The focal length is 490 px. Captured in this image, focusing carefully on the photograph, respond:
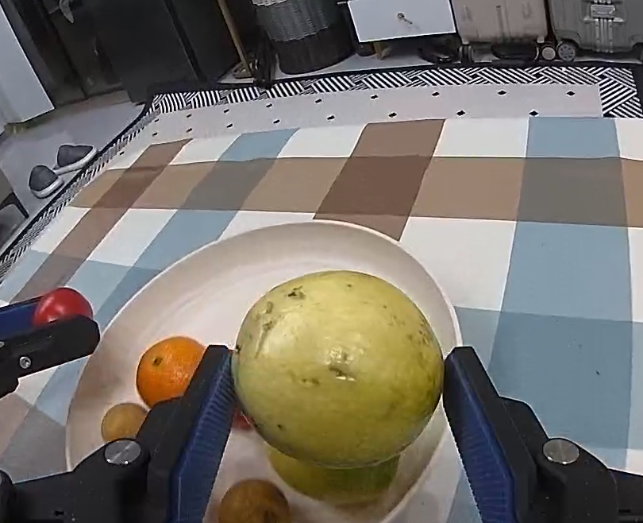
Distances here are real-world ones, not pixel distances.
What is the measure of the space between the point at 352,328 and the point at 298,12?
1.767 meters

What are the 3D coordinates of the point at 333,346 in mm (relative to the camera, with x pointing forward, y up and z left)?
(106, -18, -2)

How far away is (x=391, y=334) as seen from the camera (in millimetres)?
109

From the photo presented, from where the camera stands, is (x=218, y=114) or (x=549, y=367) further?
(x=218, y=114)

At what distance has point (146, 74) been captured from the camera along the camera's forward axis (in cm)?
209.2

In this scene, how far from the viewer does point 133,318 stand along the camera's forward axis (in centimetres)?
26.9

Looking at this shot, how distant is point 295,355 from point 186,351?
12.7cm

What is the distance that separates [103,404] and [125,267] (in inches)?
5.53

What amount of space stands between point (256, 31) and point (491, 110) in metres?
1.226

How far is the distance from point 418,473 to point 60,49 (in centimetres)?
299.1

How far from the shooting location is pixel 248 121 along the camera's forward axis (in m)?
1.615

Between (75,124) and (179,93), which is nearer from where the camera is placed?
(179,93)

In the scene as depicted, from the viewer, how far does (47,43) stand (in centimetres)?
234.3

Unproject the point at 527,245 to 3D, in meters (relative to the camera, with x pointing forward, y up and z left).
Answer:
(0.245, 0.008, -0.110)

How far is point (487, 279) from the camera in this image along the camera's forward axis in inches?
9.38

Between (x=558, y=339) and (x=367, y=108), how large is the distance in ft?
4.335

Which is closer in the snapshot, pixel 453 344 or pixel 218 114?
pixel 453 344

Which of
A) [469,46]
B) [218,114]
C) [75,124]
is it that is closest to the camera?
[469,46]

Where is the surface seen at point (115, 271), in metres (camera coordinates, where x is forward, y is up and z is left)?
(0.352, -0.009, 0.158)

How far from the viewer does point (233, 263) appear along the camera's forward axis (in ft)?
0.937

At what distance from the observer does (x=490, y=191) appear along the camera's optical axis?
28.5cm

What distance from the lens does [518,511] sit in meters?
0.068

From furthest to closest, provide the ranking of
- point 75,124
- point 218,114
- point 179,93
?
point 75,124 > point 179,93 > point 218,114
